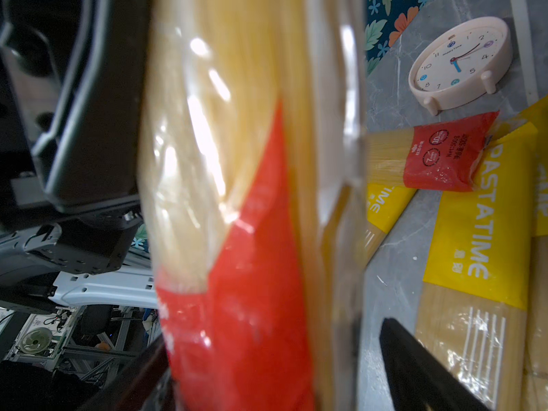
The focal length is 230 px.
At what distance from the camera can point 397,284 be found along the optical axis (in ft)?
0.96

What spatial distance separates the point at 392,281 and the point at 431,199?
116mm

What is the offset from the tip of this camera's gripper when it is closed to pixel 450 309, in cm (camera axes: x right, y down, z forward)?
(16.7, 4.7, 12.1)

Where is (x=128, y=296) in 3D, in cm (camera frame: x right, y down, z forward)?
(-20.5, 12.0, 33.9)

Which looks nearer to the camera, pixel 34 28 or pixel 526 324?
pixel 34 28

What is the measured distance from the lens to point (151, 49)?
5.0cm

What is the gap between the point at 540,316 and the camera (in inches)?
6.90

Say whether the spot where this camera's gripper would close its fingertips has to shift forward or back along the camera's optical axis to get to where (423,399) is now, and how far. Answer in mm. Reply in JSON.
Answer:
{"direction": "back", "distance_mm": 27}

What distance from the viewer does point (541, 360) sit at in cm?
16.8

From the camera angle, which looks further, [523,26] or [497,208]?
[523,26]

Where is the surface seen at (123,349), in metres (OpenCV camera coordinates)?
(-0.051, 0.046, 0.082)

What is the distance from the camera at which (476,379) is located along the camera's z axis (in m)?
0.18

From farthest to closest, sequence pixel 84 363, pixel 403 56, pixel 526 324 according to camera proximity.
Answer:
pixel 84 363 > pixel 403 56 > pixel 526 324

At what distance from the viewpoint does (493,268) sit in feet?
0.65

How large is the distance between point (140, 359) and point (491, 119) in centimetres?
34.1

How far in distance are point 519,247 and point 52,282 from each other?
0.53 m

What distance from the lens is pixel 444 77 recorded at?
33.4cm

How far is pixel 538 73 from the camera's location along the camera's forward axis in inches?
10.44

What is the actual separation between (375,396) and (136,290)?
1.098ft

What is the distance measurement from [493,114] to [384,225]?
166 mm

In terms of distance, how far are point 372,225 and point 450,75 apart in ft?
0.79

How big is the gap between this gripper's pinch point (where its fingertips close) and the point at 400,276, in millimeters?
258

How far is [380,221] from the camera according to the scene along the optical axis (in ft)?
1.06

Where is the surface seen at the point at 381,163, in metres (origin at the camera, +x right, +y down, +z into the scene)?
(0.157, -0.058, 0.329)

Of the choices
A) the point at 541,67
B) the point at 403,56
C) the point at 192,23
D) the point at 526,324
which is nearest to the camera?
the point at 192,23

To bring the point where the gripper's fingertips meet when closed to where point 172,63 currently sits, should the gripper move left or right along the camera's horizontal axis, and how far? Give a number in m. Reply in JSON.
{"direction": "left", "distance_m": 0.025}

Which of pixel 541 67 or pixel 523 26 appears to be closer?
pixel 541 67
